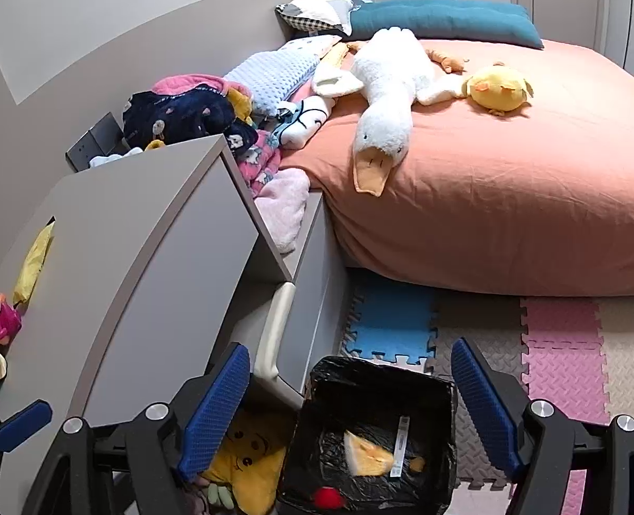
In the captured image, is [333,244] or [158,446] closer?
[158,446]

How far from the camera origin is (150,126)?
0.607 m

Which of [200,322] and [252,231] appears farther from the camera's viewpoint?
[252,231]

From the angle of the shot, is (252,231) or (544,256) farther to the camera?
(544,256)

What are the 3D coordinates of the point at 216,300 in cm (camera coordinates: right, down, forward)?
(-13.0, 5.5, 40.1)

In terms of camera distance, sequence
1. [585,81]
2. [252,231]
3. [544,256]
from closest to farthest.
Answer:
[252,231], [544,256], [585,81]

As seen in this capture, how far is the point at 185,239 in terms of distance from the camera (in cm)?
33.9

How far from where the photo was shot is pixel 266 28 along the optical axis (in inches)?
51.46

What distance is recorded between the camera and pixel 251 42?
121.6 cm

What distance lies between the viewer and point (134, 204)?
1.104 ft

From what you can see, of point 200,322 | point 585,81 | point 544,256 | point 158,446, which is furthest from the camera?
point 585,81

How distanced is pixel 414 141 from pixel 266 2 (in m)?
1.253

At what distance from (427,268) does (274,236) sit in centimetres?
46.2

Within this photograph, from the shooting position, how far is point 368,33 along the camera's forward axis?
141.9cm

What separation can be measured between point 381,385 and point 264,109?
751 millimetres

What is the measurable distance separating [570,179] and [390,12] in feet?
4.603

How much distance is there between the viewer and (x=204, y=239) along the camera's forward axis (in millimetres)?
375

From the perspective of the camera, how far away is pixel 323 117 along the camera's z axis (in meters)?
0.870

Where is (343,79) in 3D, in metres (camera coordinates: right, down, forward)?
(0.070, -0.559, 0.903)

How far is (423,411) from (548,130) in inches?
33.70

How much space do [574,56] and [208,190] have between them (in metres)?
1.911

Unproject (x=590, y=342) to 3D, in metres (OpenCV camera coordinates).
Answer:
(0.833, 0.265, 0.706)

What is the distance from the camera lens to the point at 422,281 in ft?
2.992
